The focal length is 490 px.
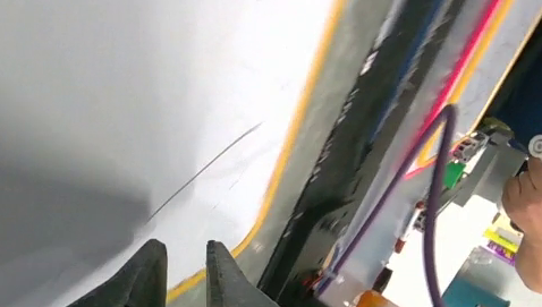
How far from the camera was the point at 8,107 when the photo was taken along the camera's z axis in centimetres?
9.4

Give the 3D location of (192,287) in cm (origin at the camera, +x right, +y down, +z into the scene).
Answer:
(-3.6, 6.2, 22.0)

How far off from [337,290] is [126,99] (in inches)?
16.19

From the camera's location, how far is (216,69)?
0.490 feet

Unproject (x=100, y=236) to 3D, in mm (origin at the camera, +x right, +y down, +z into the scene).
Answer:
(-51, 25, 141)

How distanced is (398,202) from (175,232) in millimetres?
413

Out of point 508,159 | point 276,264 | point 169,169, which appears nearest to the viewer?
point 169,169

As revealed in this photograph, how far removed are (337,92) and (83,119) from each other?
15.8cm

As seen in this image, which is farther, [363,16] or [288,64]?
[363,16]

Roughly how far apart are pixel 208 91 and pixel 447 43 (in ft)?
0.865

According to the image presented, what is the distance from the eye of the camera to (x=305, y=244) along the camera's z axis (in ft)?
1.024

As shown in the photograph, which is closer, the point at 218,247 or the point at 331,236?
the point at 218,247

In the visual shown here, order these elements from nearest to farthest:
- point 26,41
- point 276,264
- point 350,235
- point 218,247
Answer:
1. point 26,41
2. point 218,247
3. point 276,264
4. point 350,235

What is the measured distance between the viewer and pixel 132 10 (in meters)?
0.111

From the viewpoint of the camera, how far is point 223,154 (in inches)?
7.10

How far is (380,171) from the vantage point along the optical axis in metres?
0.406

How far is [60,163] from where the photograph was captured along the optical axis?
0.114 m

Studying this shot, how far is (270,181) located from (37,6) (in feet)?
0.504

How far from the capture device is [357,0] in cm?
21.6

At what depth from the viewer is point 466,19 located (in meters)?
0.378

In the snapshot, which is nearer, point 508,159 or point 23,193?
point 23,193

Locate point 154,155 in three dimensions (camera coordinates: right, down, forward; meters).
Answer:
(-0.035, 0.001, 0.145)

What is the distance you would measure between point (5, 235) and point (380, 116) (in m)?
0.255
